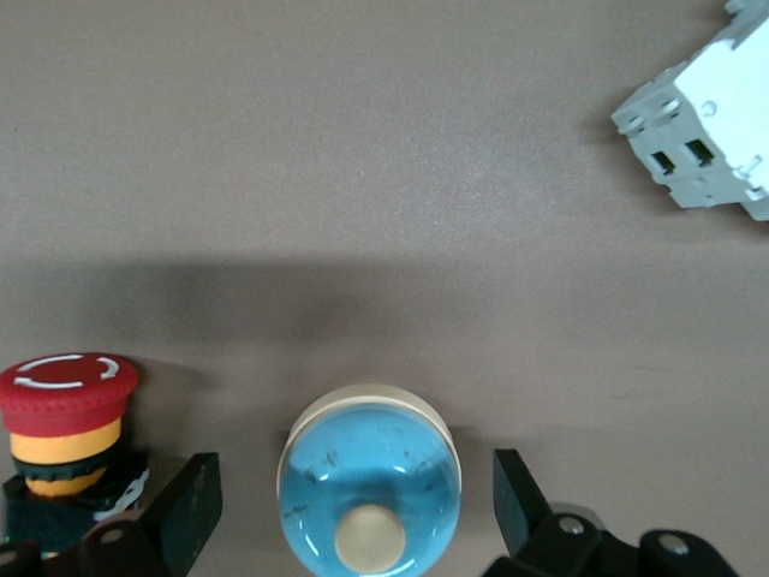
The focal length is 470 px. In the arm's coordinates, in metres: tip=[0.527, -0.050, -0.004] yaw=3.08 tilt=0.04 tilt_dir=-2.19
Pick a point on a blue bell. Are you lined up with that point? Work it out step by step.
Blue bell: pixel (369, 491)
Going straight down, the gripper lands at: (356, 459)
Gap right in the image ≈ 0.005 m
Gap up in the image ≈ 0.004 m
Image right, in the arm's axes = (cos(yaw), sin(yaw)) = (cos(3.08), sin(3.08)) = (-0.998, 0.062)
Image up, in the arm's axes = (-sin(yaw), cos(yaw)) = (-0.062, -0.998)
Move = gap right * image right + gap up * image up = 0.005 * (-0.998, 0.062) + 0.004 * (-0.062, -0.998) = (-0.005, -0.004) m
New position = tip + move = (0.527, -0.050) + (-0.005, -0.004) = (0.522, -0.054) m
Distance to move = sqrt((-0.005)^2 + (-0.004)^2) = 0.006 m
Lined up (within 0.02 m)? 0.006 < 0.02, so yes
